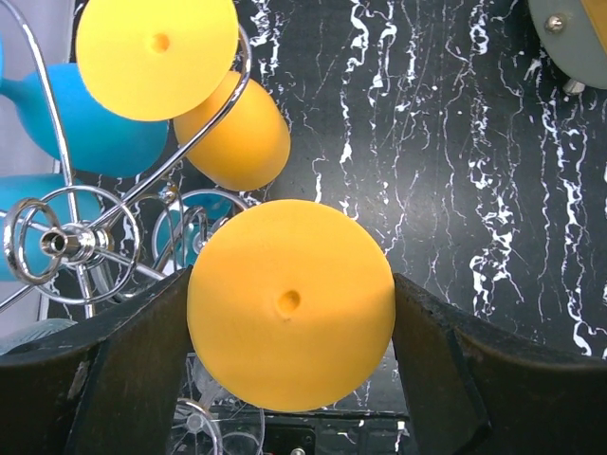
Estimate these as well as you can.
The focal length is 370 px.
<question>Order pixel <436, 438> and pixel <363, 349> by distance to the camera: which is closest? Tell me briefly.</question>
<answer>Pixel <436, 438>, I think.</answer>
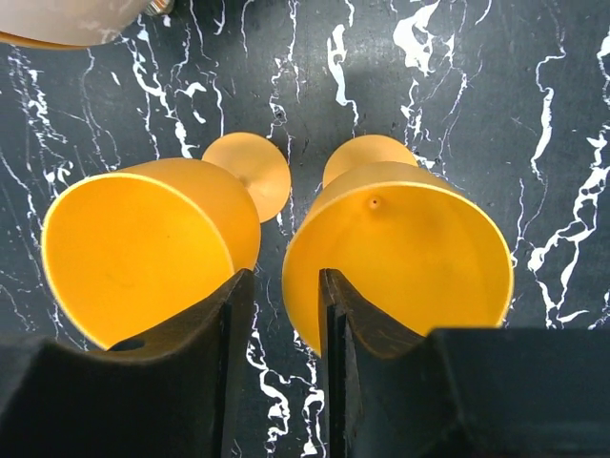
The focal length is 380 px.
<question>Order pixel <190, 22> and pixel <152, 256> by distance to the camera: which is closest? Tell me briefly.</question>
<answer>Pixel <152, 256>, I think.</answer>
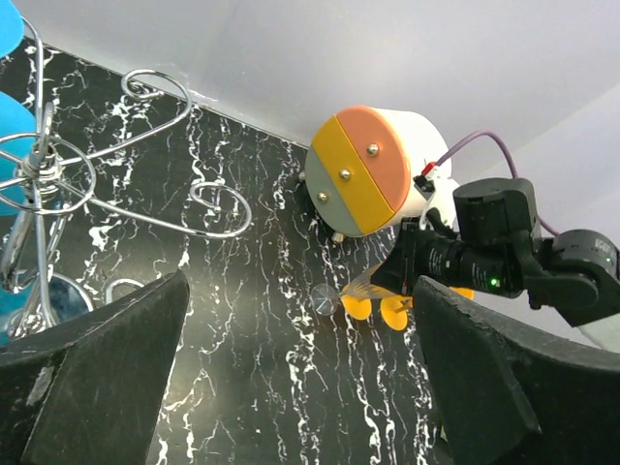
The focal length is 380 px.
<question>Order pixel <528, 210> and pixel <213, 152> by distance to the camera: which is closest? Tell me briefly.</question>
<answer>Pixel <528, 210>, I think.</answer>
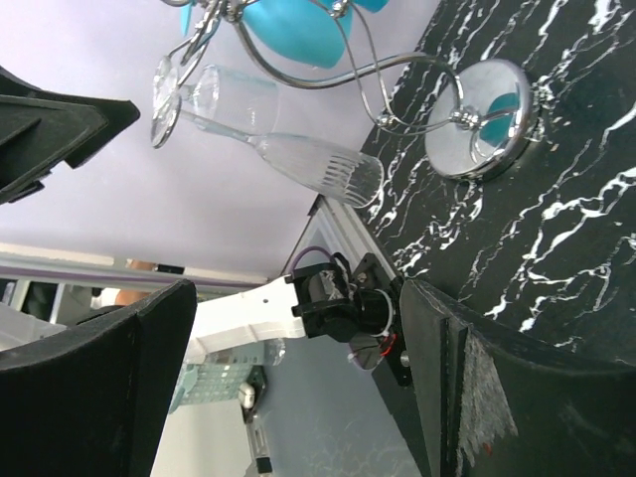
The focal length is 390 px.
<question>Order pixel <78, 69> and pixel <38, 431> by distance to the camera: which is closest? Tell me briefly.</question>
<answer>Pixel <38, 431>, I think.</answer>
